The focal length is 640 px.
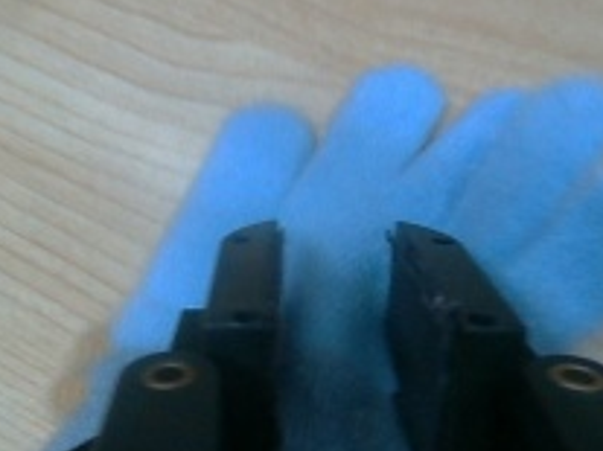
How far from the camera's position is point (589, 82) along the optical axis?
0.139 m

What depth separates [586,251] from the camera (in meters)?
0.098

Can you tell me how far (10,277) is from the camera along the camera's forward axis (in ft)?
0.431

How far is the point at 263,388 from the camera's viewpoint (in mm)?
73

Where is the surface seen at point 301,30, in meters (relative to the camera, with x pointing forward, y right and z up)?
(0.155, 0.000, 0.047)

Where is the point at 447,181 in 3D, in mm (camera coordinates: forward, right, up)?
(110, 25, 7)

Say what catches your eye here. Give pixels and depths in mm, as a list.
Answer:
- light blue glove (473, 178): 110 mm

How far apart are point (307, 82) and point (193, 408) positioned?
99mm

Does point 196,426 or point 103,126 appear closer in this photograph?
point 196,426

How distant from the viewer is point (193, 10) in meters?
0.163

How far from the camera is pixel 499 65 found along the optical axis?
144 mm

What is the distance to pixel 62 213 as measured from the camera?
13.7 centimetres

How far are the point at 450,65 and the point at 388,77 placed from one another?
1.5 cm

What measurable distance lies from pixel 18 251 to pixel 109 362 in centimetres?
4.2

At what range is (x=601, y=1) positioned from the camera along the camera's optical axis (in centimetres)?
15.0

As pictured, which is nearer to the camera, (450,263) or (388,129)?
(450,263)

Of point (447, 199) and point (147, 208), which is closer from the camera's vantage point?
point (447, 199)
